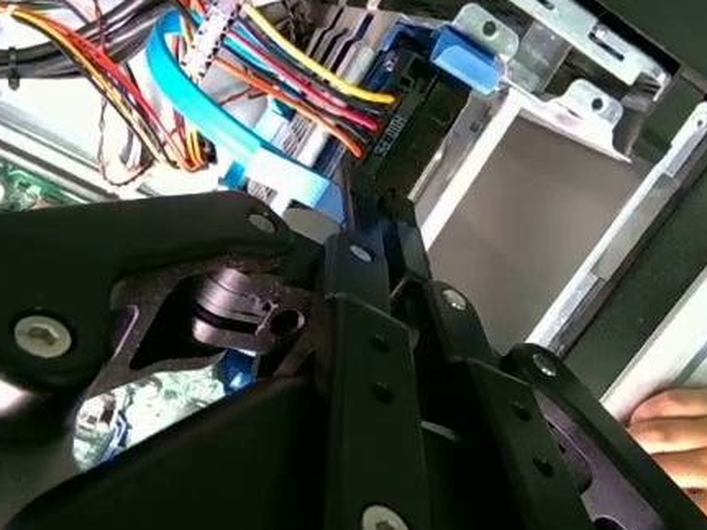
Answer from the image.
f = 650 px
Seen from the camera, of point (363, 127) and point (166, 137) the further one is point (166, 137).
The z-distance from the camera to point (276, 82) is 155 millimeters.
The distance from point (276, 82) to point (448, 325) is 75 millimeters.
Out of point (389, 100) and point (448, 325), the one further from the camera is point (389, 100).
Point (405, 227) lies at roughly 143 millimeters from the camera.
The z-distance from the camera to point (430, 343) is 116 millimeters.
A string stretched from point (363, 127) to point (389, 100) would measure 9 millimeters.
